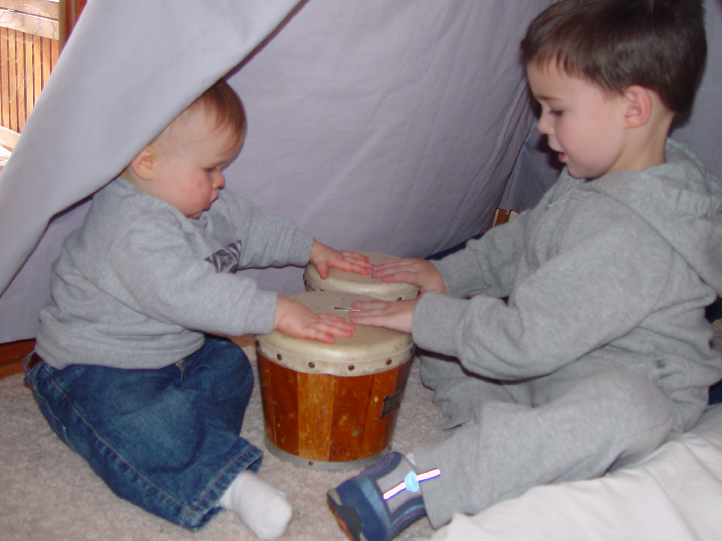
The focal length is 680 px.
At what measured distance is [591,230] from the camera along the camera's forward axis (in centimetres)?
87

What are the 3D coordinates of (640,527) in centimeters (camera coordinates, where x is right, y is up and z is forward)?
(30, -28, 74)

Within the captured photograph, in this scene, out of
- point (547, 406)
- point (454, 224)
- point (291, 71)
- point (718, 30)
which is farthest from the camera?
point (454, 224)

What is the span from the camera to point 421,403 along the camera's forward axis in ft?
3.77

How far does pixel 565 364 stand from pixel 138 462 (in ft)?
1.84

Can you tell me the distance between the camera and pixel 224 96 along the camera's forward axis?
2.96 ft

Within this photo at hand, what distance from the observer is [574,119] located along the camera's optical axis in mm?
929

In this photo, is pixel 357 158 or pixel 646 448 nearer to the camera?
pixel 646 448

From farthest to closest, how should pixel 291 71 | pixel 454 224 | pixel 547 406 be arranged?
pixel 454 224, pixel 291 71, pixel 547 406

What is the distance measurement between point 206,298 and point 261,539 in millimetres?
301

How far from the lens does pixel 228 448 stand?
88 centimetres

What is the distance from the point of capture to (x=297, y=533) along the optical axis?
0.83 m

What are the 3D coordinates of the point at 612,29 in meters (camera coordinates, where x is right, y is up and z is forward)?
(0.33, 0.31, 0.89)

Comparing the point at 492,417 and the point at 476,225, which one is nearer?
the point at 492,417

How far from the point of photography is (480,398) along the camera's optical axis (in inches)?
40.9

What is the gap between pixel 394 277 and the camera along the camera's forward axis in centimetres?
107

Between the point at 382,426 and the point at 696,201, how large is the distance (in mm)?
514

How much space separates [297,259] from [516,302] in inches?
15.7

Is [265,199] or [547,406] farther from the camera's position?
[265,199]

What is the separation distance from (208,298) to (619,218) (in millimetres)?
534

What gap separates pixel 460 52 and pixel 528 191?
599mm

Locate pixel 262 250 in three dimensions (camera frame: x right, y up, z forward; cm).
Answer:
(-16, 3, 111)

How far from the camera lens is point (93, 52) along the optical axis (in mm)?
735
